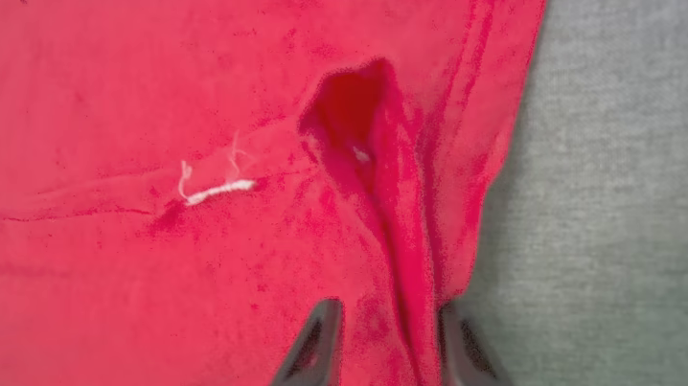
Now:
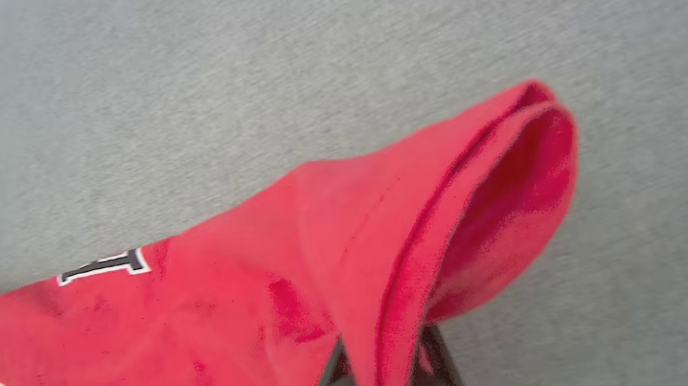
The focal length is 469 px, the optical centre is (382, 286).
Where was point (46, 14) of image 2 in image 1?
out of view
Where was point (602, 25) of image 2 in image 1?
out of view
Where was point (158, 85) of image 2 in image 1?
out of view
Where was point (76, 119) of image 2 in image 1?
out of view
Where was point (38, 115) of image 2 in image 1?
out of view
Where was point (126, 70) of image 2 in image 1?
out of view
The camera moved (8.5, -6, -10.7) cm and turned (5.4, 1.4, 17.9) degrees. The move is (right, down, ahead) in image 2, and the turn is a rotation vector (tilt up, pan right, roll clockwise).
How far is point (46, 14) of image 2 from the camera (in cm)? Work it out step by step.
In image 1: out of view, so can't triangulate
Depth ≈ 33.1 cm
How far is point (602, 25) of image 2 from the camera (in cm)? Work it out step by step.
In image 1: out of view, so can't triangulate
Depth ≈ 18.7 cm
